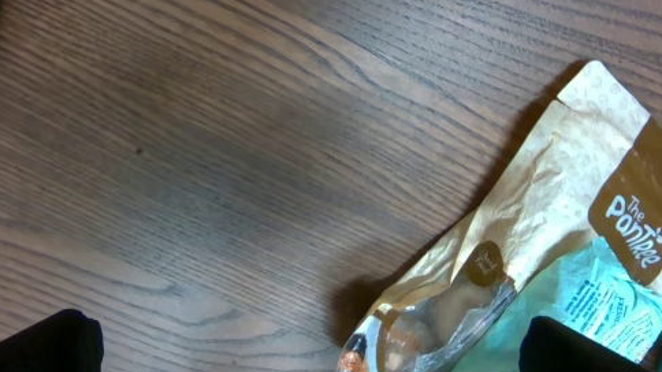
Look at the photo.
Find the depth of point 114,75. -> 215 mm
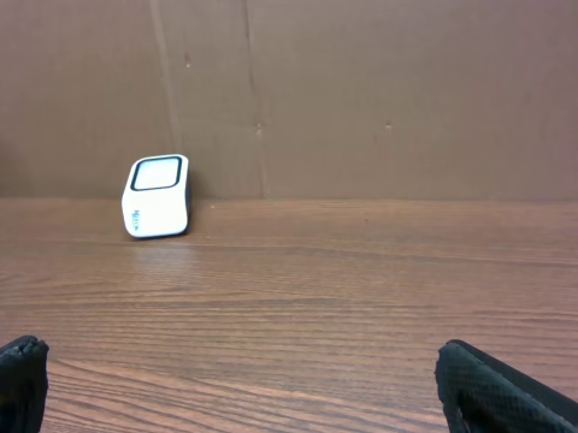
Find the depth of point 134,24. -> 564 mm
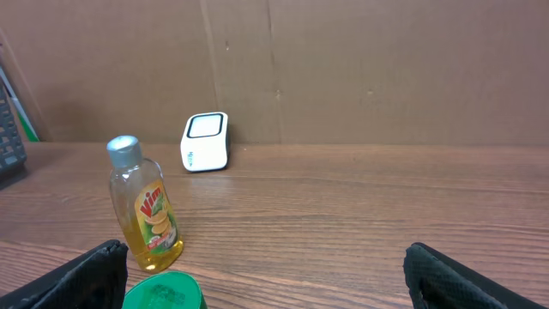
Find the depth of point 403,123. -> 565 mm
